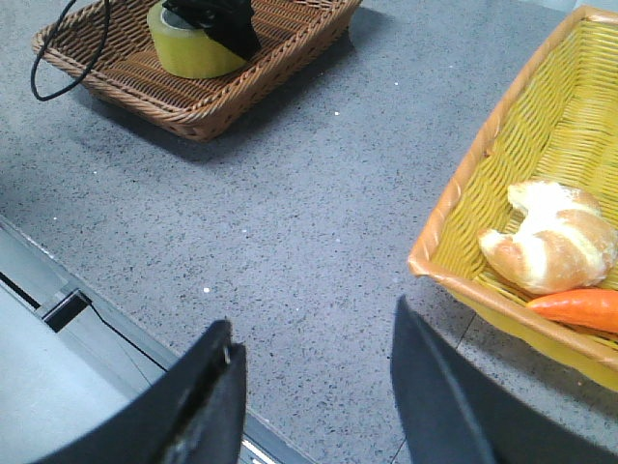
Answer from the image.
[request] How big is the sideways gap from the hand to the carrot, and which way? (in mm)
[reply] right 171 mm
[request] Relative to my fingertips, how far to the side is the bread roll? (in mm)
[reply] right 161 mm
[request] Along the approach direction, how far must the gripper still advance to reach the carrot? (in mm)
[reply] 169 mm
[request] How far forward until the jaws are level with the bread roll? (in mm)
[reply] 188 mm
